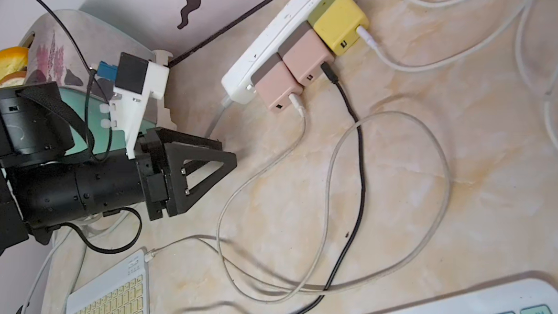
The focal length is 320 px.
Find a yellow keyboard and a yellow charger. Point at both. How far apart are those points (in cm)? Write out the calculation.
Yellow keyboard: at (108, 310), depth ≈ 50.3 cm
Yellow charger: at (338, 15), depth ≈ 31.9 cm
Difference across the image ≈ 46.6 cm
Depth difference = 50.3 − 31.9 = 18.4 cm
Distance = √(difference across the image² + depth difference²) = √(46.6² + 18.4²) = 50.1 cm
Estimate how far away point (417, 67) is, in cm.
28.3
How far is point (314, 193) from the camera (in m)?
0.322
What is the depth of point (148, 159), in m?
0.311
